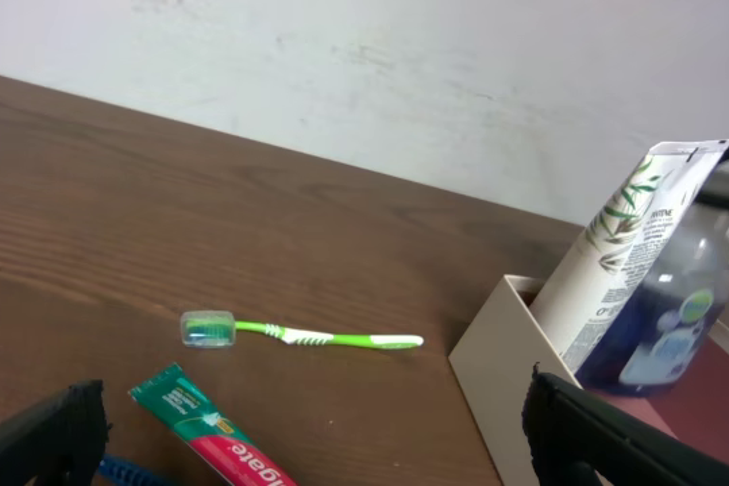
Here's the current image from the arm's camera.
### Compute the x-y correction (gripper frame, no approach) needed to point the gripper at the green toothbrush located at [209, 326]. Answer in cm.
left 6.8 cm and down 11.4 cm

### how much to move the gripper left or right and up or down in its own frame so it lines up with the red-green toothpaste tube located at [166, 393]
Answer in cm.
left 8.3 cm and down 12.0 cm

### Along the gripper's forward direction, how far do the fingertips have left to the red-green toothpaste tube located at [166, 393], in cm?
roughly 12.2 cm

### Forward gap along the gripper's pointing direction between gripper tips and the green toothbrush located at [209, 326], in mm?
roughly 180 mm

